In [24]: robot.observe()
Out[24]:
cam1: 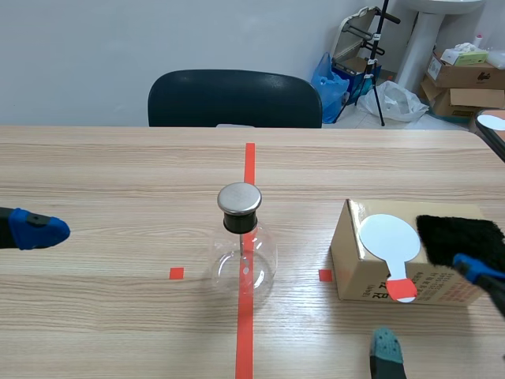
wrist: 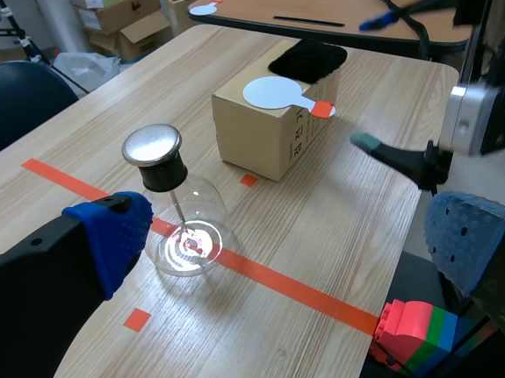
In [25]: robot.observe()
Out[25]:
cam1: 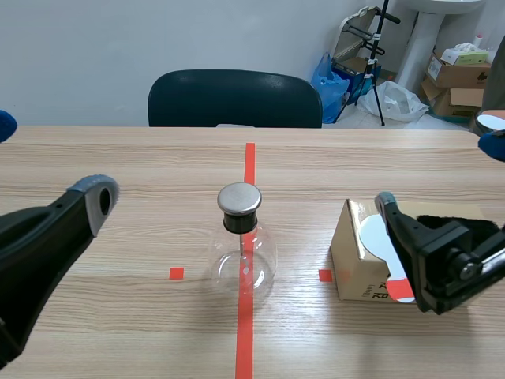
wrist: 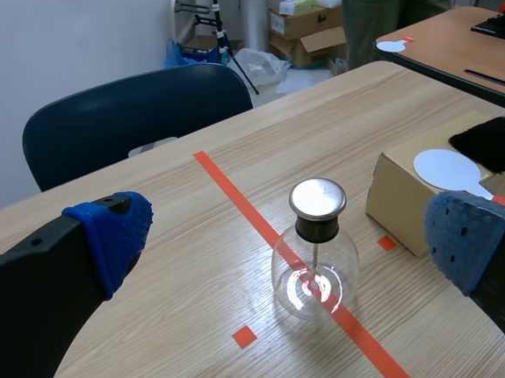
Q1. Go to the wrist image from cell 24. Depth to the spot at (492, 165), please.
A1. around 147 cm

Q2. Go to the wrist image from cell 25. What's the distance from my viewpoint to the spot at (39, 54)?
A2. around 116 cm

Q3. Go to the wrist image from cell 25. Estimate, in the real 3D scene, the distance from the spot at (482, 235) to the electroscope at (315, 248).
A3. around 24 cm

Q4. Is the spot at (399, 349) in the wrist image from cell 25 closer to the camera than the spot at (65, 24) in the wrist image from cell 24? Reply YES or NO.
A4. YES

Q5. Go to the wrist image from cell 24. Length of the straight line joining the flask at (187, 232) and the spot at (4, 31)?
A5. around 233 cm

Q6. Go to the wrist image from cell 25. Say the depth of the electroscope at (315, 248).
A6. around 32 cm

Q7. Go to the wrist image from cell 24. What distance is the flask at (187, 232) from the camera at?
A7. around 34 cm

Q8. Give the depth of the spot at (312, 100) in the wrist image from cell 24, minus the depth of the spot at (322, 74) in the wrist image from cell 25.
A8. -188 cm

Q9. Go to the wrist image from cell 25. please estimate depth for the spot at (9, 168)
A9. around 117 cm

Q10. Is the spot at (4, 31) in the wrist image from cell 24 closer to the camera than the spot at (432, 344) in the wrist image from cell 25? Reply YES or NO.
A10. NO

